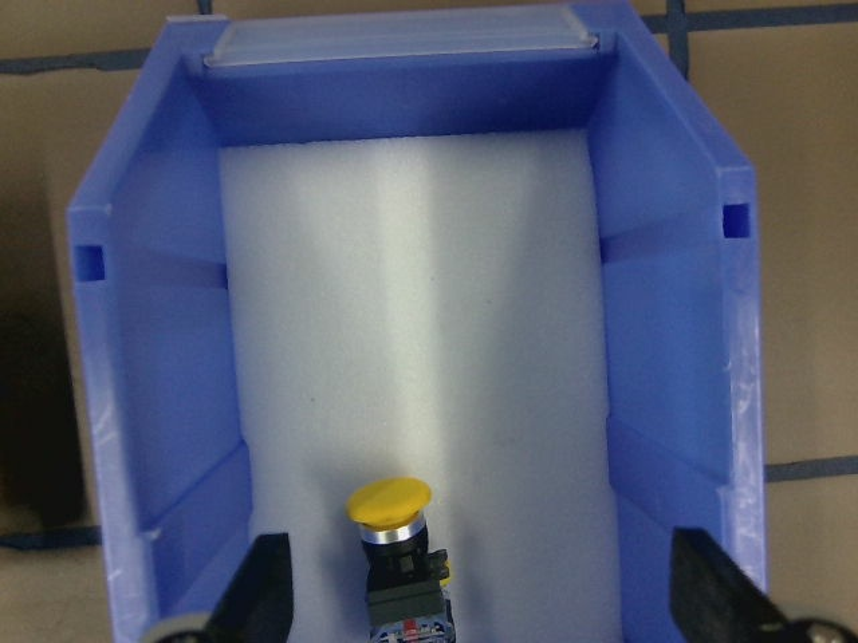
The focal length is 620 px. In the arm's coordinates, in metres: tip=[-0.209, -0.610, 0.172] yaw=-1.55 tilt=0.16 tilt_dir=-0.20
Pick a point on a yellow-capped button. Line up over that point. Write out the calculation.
Yellow-capped button: pixel (382, 505)
Where the gripper would land: (449, 457)
Gap right in the image ≈ -0.030 m
Gap up in the image ≈ -0.016 m
Image right, in the arm's axes = (cos(yaw), sin(yaw)) = (cos(-1.55), sin(-1.55)) = (0.021, -1.000)
Image up, in the arm's axes = (-sin(yaw), cos(yaw)) = (1.000, 0.021)
Move = gap right · image right + gap up · image up = -0.030 · (0.021, -1.000) + (-0.016) · (1.000, 0.021) = (-0.017, 0.030) m
Goal = tip + move = (-0.209, -0.610) + (-0.017, 0.030) = (-0.226, -0.580) m
Length of the move = √((-0.017)² + 0.030²) = 0.034 m
Lined up to begin with (within 0.02 m)? 0.034 ≥ 0.02, so no
